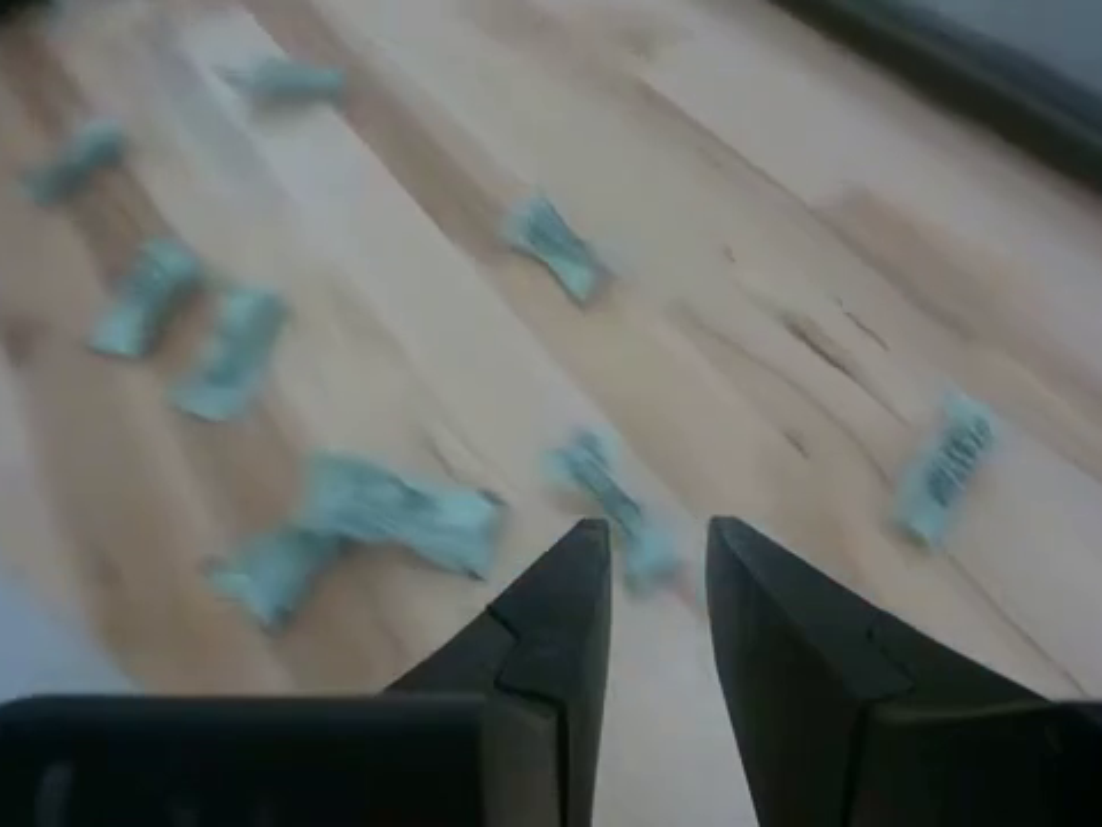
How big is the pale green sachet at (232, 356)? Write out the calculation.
Actual span ≈ 5.6 cm
Edge pixels: (200, 417), (269, 289)
Span in the image = √((269 - 200)² + (417 - 289)²) = 145 px
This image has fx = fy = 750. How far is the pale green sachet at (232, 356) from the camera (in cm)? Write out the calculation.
Depth = focal length × actual span / span in the image = 750 × 5.6 / 145 = 29.0 cm
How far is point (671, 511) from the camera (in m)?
0.243
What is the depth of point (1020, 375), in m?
0.263
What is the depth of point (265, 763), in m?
0.036
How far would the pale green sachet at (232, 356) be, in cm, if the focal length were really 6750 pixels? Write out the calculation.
Depth = focal length × actual span / span in the image = 6750 × 5.6 / 145 = 260.7 cm
